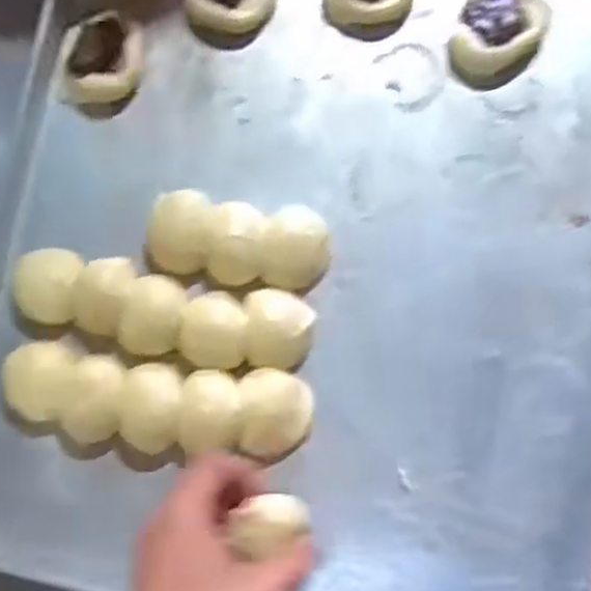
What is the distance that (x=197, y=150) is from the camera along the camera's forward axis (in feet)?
1.86

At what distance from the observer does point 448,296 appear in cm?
53.5

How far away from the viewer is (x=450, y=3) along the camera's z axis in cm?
58.1

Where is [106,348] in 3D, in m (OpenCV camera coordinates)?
(-0.130, 0.037, 0.529)

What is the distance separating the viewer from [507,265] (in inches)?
21.26

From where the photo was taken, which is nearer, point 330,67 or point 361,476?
point 361,476

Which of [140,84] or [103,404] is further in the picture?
[140,84]

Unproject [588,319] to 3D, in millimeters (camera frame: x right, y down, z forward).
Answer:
(193, 17, 532)

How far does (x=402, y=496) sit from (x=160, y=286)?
213mm

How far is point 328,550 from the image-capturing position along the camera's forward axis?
19.81 inches

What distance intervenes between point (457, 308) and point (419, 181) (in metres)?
0.09

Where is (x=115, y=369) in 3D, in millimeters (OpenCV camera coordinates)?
(-121, 50, 516)

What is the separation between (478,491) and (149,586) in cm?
23.6

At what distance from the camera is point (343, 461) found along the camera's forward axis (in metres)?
0.51

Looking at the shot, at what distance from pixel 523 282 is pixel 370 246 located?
0.10 metres

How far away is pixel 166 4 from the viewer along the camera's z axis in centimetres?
57.3

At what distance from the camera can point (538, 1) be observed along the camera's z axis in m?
0.56

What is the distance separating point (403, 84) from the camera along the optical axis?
0.57m

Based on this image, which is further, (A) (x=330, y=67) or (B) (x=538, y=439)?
(A) (x=330, y=67)

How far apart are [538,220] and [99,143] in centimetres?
31.3

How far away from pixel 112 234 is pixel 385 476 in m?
0.25
